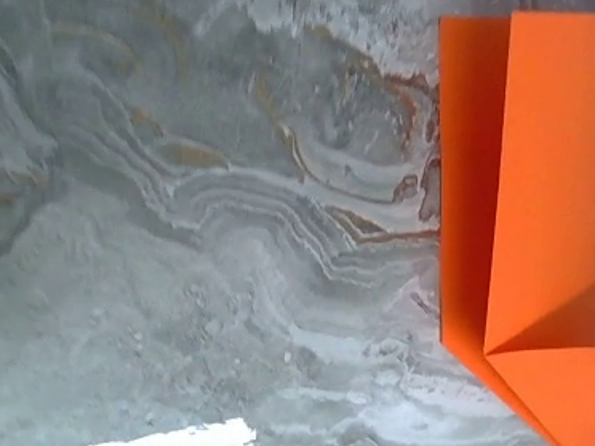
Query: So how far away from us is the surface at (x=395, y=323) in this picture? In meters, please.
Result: The depth is 0.182 meters.
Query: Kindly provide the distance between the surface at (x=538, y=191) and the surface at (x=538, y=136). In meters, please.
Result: approx 0.016 meters
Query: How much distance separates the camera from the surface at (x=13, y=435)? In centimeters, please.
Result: It's 12.3 centimeters away.
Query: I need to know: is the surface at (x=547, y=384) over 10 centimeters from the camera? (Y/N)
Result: Y
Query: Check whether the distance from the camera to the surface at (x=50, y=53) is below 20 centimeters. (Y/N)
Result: Y
